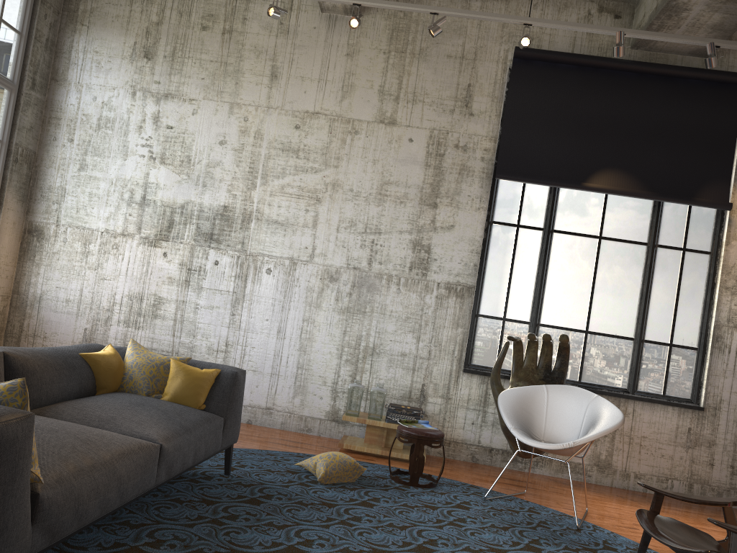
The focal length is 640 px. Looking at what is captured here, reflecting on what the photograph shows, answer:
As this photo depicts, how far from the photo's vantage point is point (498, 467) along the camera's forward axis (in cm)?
677

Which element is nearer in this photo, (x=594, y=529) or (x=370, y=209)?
(x=594, y=529)

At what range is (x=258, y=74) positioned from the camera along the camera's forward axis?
7.20 metres

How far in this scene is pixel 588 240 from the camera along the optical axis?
6.94 meters

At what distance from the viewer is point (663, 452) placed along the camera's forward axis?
668 centimetres

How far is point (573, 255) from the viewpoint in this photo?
273 inches

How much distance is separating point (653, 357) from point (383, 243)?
3.14 metres

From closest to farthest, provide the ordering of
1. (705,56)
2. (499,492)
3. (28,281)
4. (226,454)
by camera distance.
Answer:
(226,454)
(499,492)
(705,56)
(28,281)

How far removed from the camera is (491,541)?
13.9 feet

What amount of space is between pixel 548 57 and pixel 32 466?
20.7ft

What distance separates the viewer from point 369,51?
711 centimetres

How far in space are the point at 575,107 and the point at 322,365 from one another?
3.91 meters

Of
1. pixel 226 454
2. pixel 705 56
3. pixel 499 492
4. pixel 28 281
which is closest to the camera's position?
pixel 226 454

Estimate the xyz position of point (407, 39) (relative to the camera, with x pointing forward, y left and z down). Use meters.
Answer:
(7.09, -0.44, -2.86)

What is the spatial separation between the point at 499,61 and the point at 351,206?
2269 mm

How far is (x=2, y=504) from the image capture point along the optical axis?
2.11 m

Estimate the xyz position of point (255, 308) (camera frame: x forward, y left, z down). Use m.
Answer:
(7.07, 1.26, 0.13)

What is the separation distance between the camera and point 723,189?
22.1ft

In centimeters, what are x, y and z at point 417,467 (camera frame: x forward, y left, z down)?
(579, -44, 155)

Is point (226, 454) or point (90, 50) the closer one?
point (226, 454)

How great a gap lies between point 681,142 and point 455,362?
3.35 m

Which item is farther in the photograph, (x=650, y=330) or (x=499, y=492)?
(x=650, y=330)

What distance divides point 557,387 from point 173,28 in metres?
5.74
